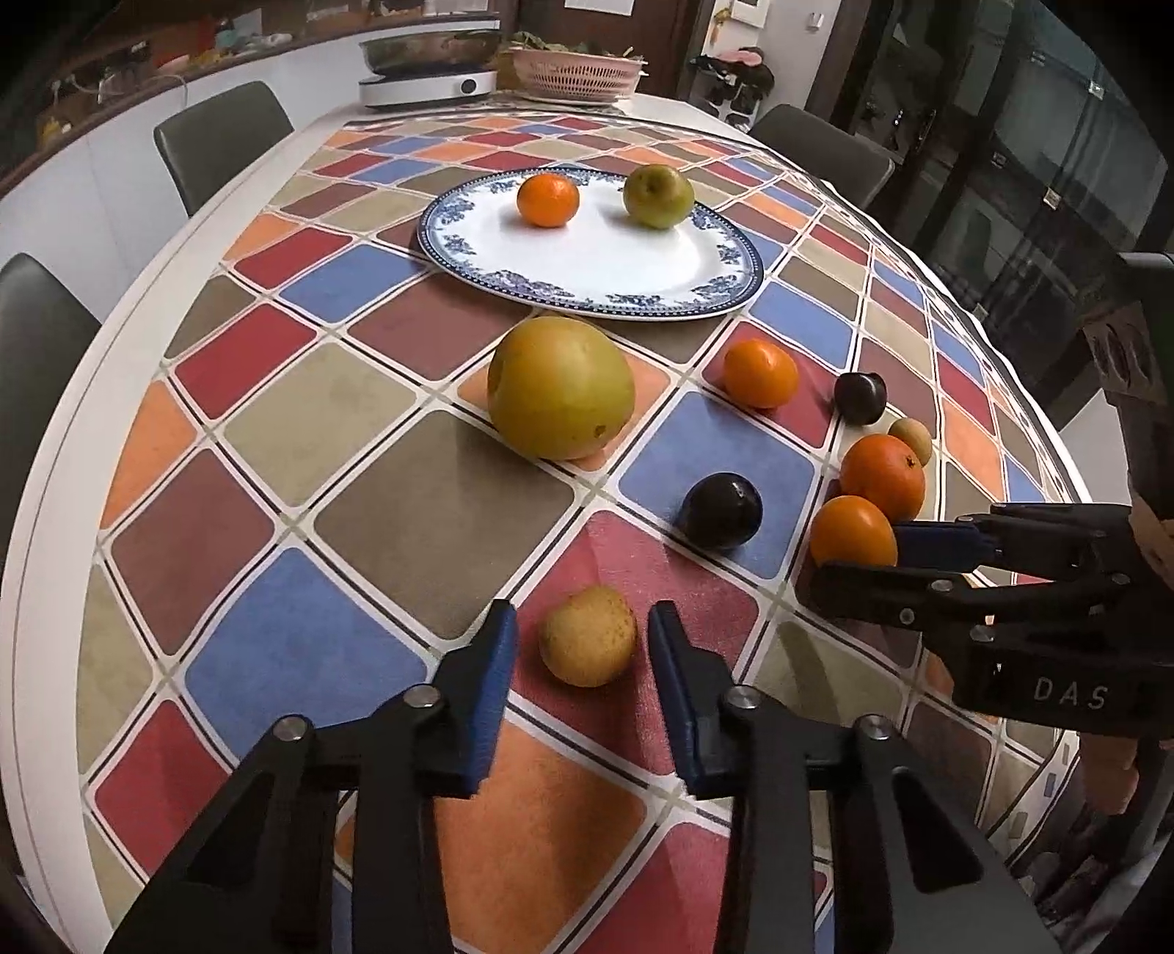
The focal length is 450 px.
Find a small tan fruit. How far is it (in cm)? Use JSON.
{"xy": [588, 635], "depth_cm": 11.0}
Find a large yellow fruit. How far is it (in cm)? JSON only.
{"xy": [560, 386], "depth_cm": 12.7}
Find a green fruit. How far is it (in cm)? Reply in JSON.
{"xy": [658, 195], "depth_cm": 24.3}
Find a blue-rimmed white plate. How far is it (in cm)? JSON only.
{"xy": [608, 257], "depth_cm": 23.9}
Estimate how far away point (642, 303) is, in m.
0.202
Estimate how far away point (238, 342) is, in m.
0.175
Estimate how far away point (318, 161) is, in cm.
33.1
